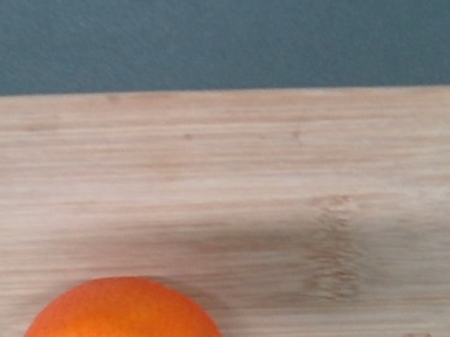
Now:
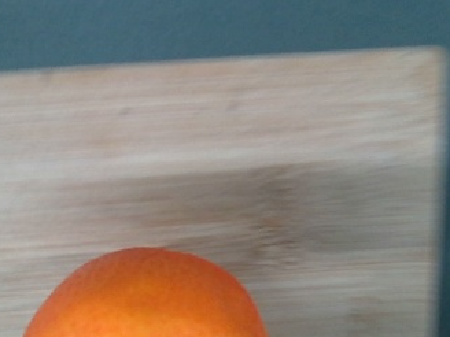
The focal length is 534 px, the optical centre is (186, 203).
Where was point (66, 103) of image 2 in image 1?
[130, 126]
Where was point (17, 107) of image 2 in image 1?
[81, 128]
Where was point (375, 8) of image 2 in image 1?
[431, 48]
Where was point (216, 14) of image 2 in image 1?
[277, 47]
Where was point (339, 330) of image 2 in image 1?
out of view
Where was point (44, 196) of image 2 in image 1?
[102, 217]
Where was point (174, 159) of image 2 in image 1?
[234, 185]
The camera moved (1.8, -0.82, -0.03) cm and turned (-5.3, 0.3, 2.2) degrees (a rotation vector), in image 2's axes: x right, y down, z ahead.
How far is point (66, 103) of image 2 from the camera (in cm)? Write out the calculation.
Same point in image 1: (130, 126)
Lens distortion: small
Corrected for the turn = (130, 126) rotated by (5.3, -0.3, -2.2) degrees = (122, 77)
Shift in x = 122 - 66 = 56 px
Pixels from centre = 122 - 186 = -64 px
Depth = (focal length * move right - pixels from centre * move ahead) / shift = (534 * 1.8 - (-64) * (-0.03)) / 56 = (961.2 - 1.92) / 56 = 959.28 / 56 = 17.1 cm
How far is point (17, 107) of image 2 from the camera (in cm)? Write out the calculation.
Same point in image 1: (81, 128)
Lens distortion: small
Corrected for the turn = (81, 128) rotated by (5.3, -0.3, -2.2) degrees = (72, 81)
Shift in x = 72 - 17 = 55 px
Pixels from centre = 72 - 186 = -114 px
Depth = (focal length * move right - pixels from centre * move ahead) / shift = (534 * 1.8 - (-114) * (-0.03)) / 55 = (961.2 - 3.42) / 55 = 957.78 / 55 = 17.4 cm
